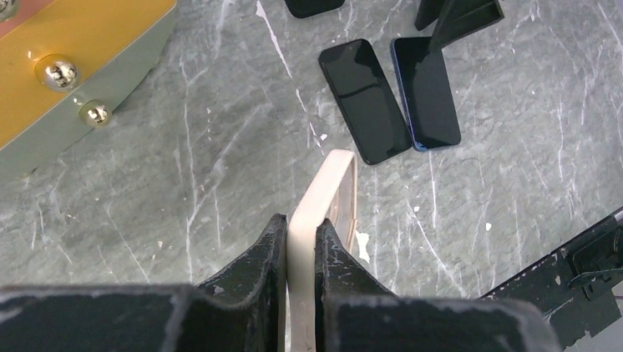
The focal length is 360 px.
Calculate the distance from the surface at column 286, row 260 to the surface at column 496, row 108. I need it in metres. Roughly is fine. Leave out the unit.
0.49
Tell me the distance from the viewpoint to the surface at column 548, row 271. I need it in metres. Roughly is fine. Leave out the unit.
0.47
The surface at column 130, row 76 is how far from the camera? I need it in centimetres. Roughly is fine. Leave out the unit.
32
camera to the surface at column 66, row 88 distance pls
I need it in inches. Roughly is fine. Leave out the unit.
9
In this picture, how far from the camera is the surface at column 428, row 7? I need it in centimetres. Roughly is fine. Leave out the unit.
45
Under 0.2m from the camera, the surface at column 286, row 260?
Yes
